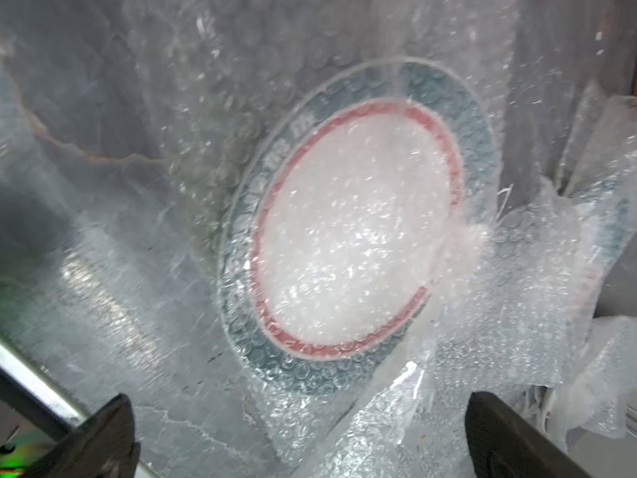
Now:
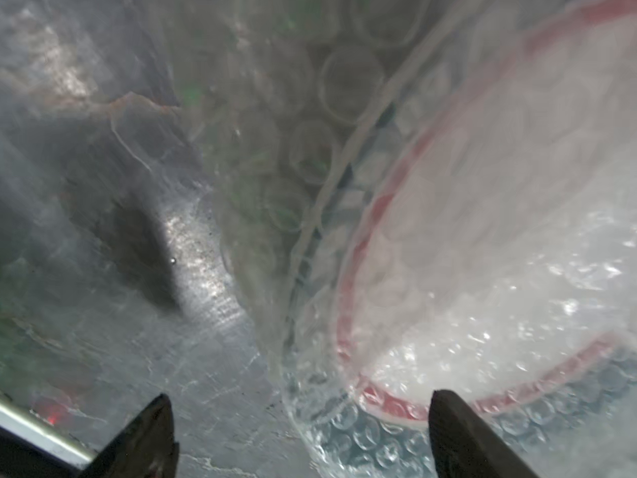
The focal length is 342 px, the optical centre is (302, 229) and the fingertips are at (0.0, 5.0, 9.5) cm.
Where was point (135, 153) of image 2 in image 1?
[133, 184]
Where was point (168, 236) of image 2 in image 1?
[148, 232]
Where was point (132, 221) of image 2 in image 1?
[128, 223]
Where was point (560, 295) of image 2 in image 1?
[365, 248]
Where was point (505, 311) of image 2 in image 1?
[340, 259]
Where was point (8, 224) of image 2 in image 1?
[55, 227]
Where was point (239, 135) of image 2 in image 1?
[191, 170]
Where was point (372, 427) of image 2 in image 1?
[280, 358]
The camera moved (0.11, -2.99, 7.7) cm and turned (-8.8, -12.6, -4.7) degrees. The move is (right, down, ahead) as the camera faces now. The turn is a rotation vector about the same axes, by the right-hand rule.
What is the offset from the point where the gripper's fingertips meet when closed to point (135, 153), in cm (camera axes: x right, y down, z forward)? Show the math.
In image 1: (133, 184)
Lens distortion: small
Corrected for the turn = (133, 184) rotated by (8.8, 12.6, 4.7) degrees = (221, 124)
Parallax in x = 221 - 135 = 86 px
Pixels from centre = 221 - 302 = -81 px
Depth = (focal length · move right - pixels from centre · move ahead) / parallax = (342 · 0.11 - (-81) · 7.7) / 86 = (37.62 - (-623.7)) / 86 = 661.32 / 86 = 7.7 cm
Right of the camera = (x - centre x) · depth / focal length = (135 - 302) · 7.7 / 342 = -3.8 cm
Down from the camera = (y - centre y) · depth / focal length = (153 - 229) · 7.7 / 342 = -1.7 cm
Offset = (right, down, depth) - fingertips = (-3.8, -1.7, 7.7) - (0.0, 5.0, 9.5) = (-3.8, -6.7, -1.8) cm
Is that point where the fingertips would close? no
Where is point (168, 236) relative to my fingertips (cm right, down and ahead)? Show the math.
In image 1: (148, 232)
Lens distortion: small
Corrected for the turn = (148, 232) rotated by (8.8, 12.6, 4.7) degrees = (233, 172)
Parallax in x = 233 - 168 = 65 px
Pixels from centre = 233 - 302 = -69 px
Depth = (focal length · move right - pixels from centre · move ahead) / parallax = (342 · 0.11 - (-69) · 7.7) / 65 = (37.62 - (-531.3)) / 65 = 568.92 / 65 = 8.8 cm
Right of the camera = (x - centre x) · depth / focal length = (168 - 302) · 8.8 / 342 = -3.4 cm
Down from the camera = (y - centre y) · depth / focal length = (236 - 229) · 8.8 / 342 = 0.2 cm
Offset = (right, down, depth) - fingertips = (-3.4, 0.2, 8.8) - (0.0, 5.0, 9.5) = (-3.4, -4.8, -0.7) cm
Is that point where the fingertips would close? no
